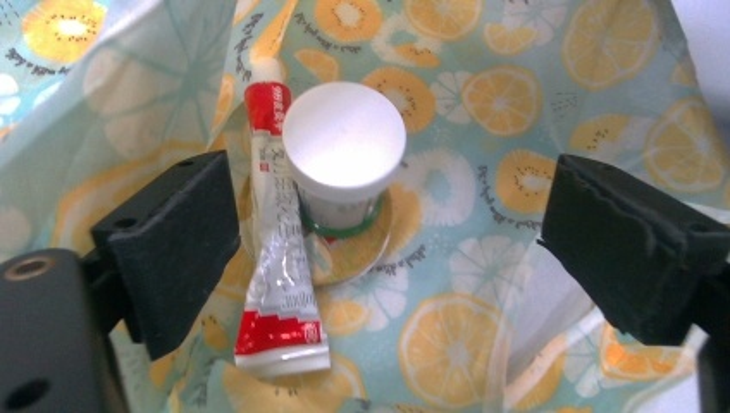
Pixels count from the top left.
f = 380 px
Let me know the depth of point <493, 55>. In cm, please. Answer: Point <493, 55> is at a depth of 24.0 centimetres.
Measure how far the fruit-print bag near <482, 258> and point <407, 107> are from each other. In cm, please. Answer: The vector from the fruit-print bag near <482, 258> to point <407, 107> has a length of 9.9 centimetres.
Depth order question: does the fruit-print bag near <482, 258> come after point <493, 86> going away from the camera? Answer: no
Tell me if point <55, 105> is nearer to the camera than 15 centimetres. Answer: yes
